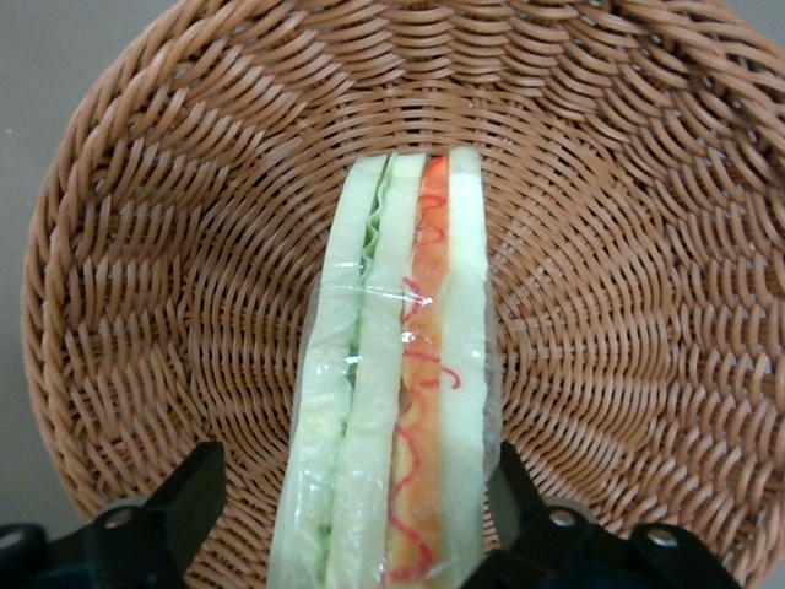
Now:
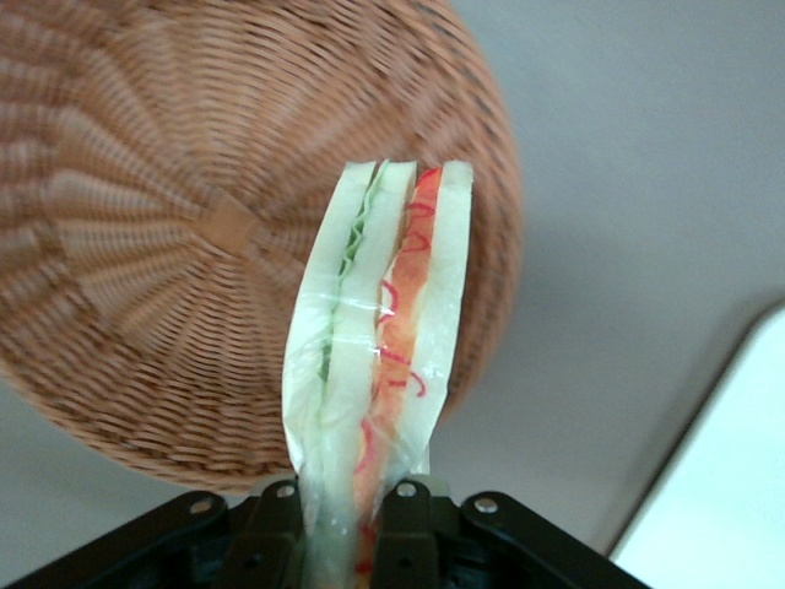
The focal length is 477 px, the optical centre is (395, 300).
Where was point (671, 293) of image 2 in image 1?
out of view
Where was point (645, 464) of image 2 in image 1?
out of view
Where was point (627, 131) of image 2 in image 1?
out of view
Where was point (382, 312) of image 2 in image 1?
moved
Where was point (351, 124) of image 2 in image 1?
[618, 298]
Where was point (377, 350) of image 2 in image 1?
moved
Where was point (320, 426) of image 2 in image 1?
moved
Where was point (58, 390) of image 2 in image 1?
[116, 484]
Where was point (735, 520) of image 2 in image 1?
out of view
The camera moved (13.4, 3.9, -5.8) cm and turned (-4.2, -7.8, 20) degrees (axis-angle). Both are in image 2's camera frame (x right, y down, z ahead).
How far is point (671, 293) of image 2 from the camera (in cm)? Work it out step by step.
Match in image 1: out of view, so can't triangulate
Depth ~ 27.2 cm
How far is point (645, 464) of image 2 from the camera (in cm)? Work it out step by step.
Match in image 1: out of view, so can't triangulate
Depth ~ 31.0 cm
